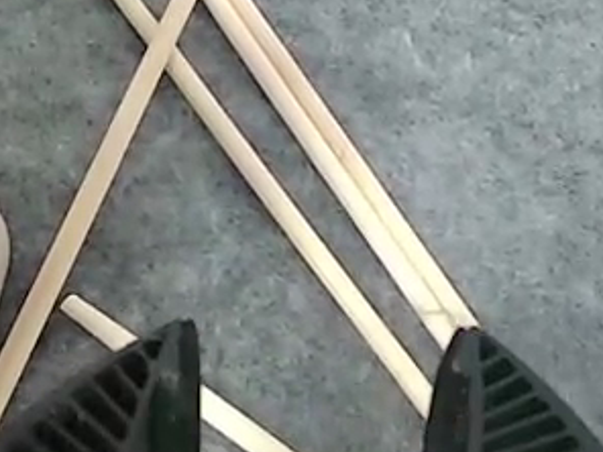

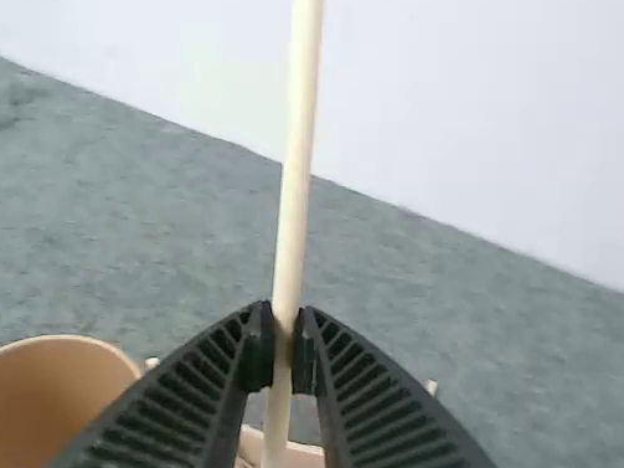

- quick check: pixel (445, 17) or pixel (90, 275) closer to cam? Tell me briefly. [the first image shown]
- Looks like pixel (90, 275).
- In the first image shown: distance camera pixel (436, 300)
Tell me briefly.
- It's about 22.2 cm away.
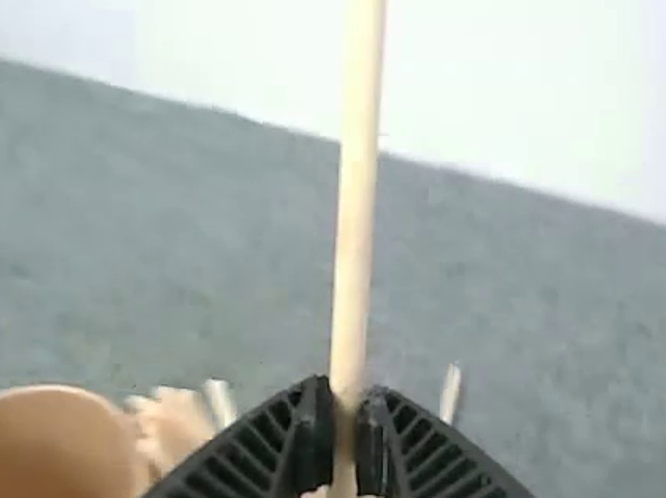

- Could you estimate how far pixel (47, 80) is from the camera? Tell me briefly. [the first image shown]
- Somewhere near 23.0 cm.
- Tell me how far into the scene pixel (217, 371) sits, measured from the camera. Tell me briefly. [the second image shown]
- Its depth is about 10.7 cm.
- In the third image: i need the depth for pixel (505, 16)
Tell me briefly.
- 47.8 cm.
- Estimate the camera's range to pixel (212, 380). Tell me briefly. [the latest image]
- Looks like 44.8 cm.
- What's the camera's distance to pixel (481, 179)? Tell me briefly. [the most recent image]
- Roughly 56.9 cm.
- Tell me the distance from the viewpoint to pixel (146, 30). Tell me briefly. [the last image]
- Around 60.7 cm.
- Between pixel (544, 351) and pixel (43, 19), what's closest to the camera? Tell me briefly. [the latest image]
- Going with pixel (544, 351).
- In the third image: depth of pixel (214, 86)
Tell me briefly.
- It's roughly 61.8 cm from the lens.
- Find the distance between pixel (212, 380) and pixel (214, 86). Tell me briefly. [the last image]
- Roughly 27.6 cm in a straight line.
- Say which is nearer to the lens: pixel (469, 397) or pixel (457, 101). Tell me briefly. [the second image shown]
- That would be pixel (469, 397).
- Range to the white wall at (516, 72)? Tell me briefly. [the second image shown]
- Its depth is about 44.9 cm.
